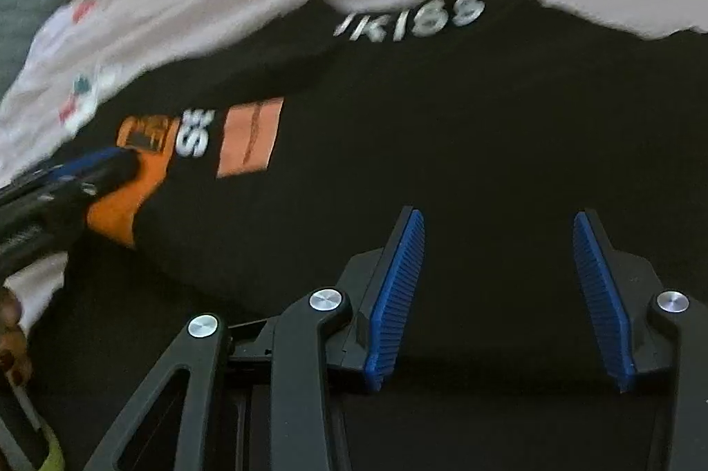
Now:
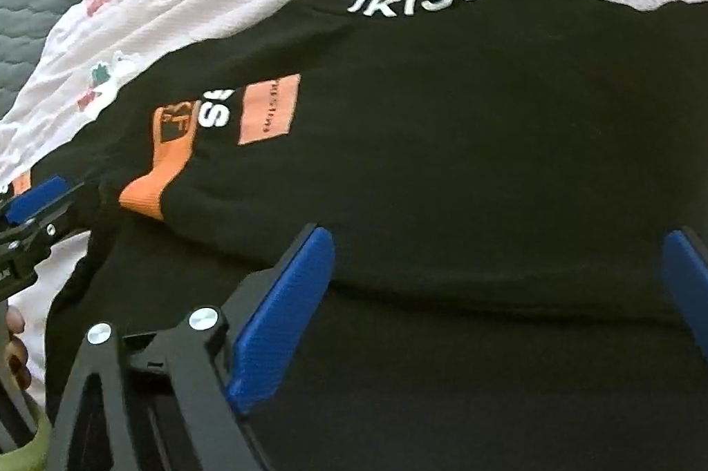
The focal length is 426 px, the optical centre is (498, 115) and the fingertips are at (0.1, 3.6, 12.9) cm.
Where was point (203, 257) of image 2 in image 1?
[181, 296]
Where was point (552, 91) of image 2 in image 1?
[554, 130]
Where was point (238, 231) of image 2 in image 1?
[217, 270]
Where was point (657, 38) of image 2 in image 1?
[666, 69]
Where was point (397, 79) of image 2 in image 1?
[385, 111]
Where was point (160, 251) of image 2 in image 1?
[137, 283]
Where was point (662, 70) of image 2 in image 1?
[674, 107]
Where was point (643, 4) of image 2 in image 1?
[651, 32]
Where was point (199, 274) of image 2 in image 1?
[177, 313]
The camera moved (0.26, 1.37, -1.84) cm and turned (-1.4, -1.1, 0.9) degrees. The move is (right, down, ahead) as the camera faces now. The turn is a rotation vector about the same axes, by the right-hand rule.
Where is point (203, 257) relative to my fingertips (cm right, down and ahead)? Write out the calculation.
Match in image 1: (181, 296)
Lens distortion: too large to triangulate
Estimated depth: about 17.3 cm
Right of the camera: about -15.4 cm
Down from the camera: about 7.4 cm
Offset = (right, down, depth) - fingertips = (-15.4, 7.4, 17.3) - (0.1, 3.6, 12.9) = (-15.5, 3.8, 4.4) cm
Between the fingers? no
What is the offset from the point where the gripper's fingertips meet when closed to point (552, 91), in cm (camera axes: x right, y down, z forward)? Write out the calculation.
Match in image 1: (554, 130)
Lens distortion: small
With the camera's turn undone = (554, 130) rotated by (1.4, 1.1, -0.9) degrees = (562, 119)
Parallax in y = 119 - 91 = 28 px
Pixels from centre = 119 - 115 = 4 px
Depth = (focal length * move down - pixels from centre * move ahead) / parallax = (426 * 1.37 - 4 * (-1.84)) / 28 = (583.62 - (-7.36)) / 28 = 590.98 / 28 = 21.1 cm
Right of the camera = (x - centre x) * depth / focal length = (552 - 498) * 21.1 / 426 = 2.7 cm
Down from the camera = (y - centre y) * depth / focal length = (91 - 115) * 21.1 / 426 = -1.2 cm
Offset = (right, down, depth) - fingertips = (2.7, -1.2, 21.1) - (0.1, 3.6, 12.9) = (2.6, -4.8, 8.2) cm
Between the fingers? no
